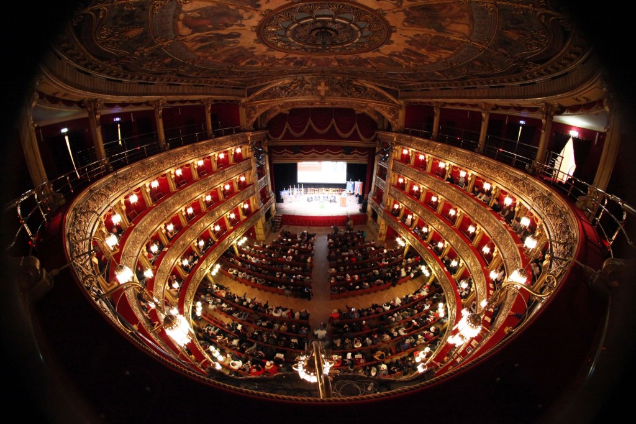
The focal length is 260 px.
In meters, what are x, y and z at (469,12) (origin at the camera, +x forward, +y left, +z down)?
(5.00, -2.89, -3.81)

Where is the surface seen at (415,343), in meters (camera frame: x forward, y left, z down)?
(10.90, -4.05, 5.47)

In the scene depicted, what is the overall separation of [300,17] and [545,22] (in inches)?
191

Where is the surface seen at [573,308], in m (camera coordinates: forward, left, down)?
(3.29, -3.21, 1.21)

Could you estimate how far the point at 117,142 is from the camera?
10.5 metres

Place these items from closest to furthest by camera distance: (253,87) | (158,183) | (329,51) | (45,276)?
(45,276)
(329,51)
(158,183)
(253,87)

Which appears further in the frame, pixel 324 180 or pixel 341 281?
pixel 324 180

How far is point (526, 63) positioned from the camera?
6418mm

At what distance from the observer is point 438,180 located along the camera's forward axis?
13.8m

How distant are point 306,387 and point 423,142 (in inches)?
555

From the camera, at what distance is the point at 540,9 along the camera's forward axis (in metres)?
4.07

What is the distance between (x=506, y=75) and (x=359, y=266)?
11.2 metres

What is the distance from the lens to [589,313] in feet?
10.1

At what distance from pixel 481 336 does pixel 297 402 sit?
287 inches

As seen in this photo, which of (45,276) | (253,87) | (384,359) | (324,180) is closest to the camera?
(45,276)

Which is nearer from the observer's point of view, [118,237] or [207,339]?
[118,237]

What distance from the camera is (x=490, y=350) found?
3.23 metres

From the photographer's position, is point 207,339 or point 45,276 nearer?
point 45,276

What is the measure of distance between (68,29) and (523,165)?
12.8 metres

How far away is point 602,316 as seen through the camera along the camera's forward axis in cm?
276

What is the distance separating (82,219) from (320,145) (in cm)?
1610

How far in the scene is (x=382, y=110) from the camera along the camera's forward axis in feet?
55.0

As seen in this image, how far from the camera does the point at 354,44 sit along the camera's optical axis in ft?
26.1
